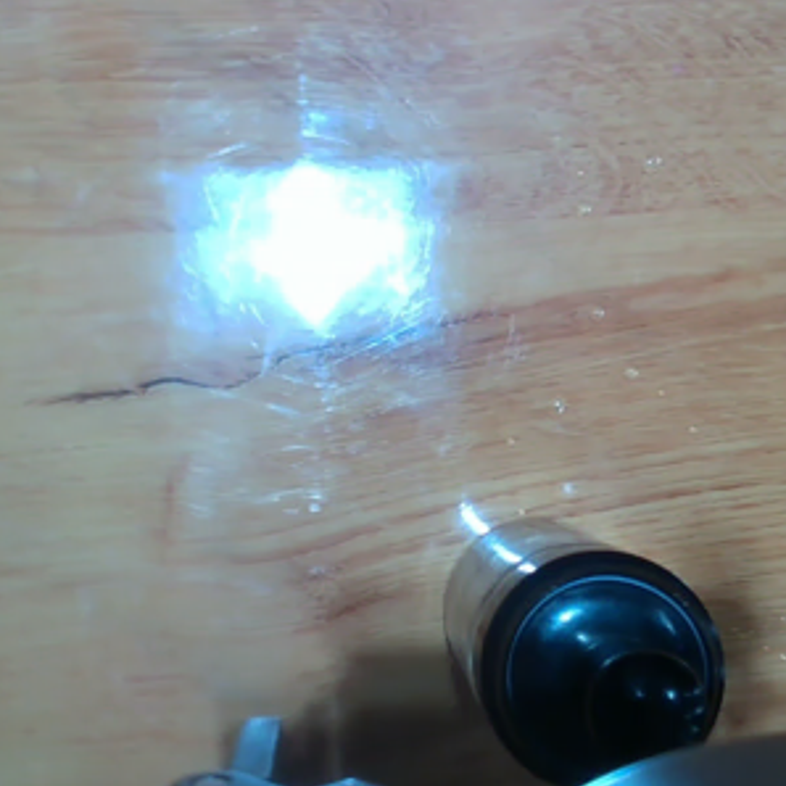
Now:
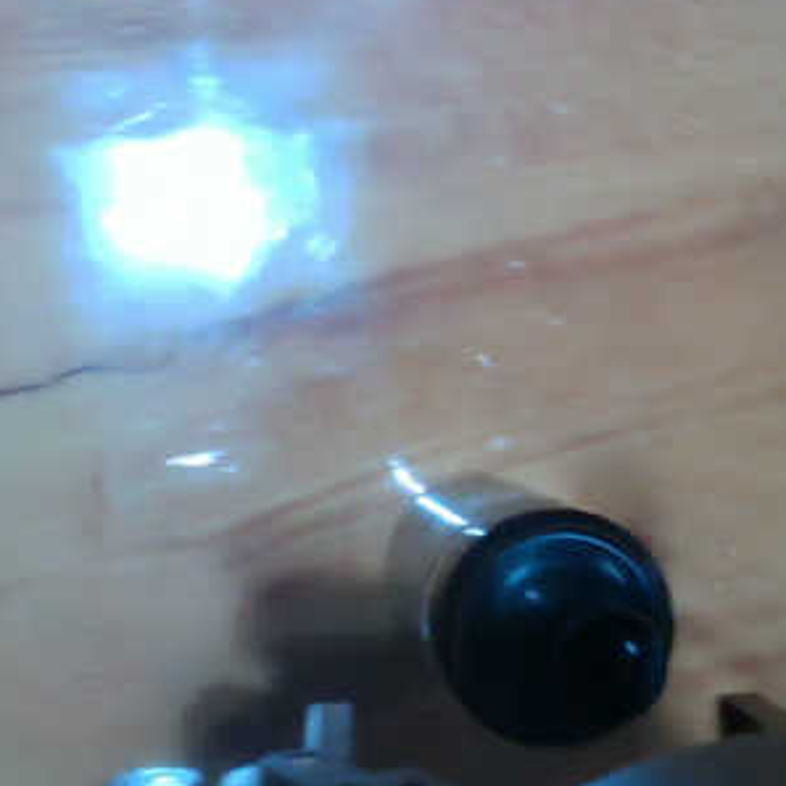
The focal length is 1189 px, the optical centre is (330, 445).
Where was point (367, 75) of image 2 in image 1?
[464, 118]
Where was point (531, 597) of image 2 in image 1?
[581, 640]
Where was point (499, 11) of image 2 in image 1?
[600, 64]
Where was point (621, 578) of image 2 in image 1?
[671, 628]
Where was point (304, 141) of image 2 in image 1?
[393, 179]
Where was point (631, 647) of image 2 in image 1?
[671, 694]
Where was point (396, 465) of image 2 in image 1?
[464, 503]
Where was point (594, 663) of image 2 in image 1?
[631, 704]
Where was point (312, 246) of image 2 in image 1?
[395, 281]
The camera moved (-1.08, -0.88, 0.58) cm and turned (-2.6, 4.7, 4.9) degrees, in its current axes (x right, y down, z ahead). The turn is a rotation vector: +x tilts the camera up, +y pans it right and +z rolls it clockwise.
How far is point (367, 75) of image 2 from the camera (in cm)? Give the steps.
Same point in image 1: (464, 118)
Lens distortion: small
With the camera's turn undone = (464, 118) rotated by (2.6, -4.7, -4.9) degrees = (336, 55)
Disparity in x = 336 - 367 = -31 px
Pixels from centre = 336 - 330 = 6 px
Depth = (focal length · move right - pixels from centre · move ahead) / disparity = (1189 · (-1.08) - 6 · 0.58) / (-31) = (-1284.12 - 3.48) / (-31) = -1287.6 / (-31) = 41.5 cm
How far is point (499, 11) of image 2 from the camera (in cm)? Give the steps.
Same point in image 1: (600, 64)
Lens distortion: small
With the camera's turn undone = (600, 64) rotated by (2.6, -4.7, -4.9) degrees = (467, -8)
Disparity in x = 467 - 499 = -32 px
Pixels from centre = 467 - 330 = 137 px
Depth = (focal length · move right - pixels from centre · move ahead) / disparity = (1189 · (-1.08) - 137 · 0.58) / (-32) = (-1284.12 - 79.46) / (-32) = -1363.58 / (-32) = 42.6 cm
